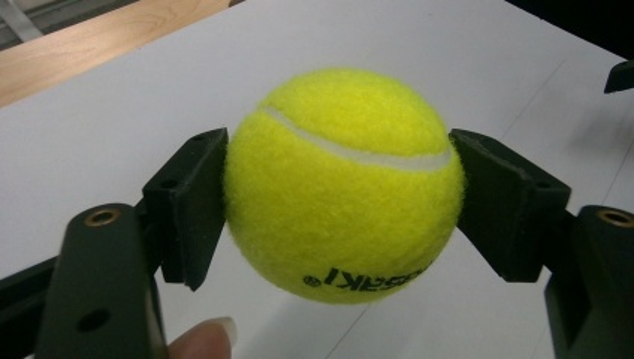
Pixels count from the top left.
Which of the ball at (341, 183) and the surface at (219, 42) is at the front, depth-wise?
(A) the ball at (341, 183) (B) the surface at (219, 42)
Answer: (A)
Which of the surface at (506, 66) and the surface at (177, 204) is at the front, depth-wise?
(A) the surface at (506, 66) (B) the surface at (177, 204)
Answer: (B)
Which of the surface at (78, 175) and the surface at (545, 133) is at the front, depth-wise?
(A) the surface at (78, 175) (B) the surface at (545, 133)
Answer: (A)
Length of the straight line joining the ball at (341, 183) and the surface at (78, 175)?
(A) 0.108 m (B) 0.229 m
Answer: (B)
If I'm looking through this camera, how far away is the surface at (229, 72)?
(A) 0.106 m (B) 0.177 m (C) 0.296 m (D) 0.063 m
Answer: (C)
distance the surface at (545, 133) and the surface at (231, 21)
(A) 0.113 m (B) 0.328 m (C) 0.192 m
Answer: (B)
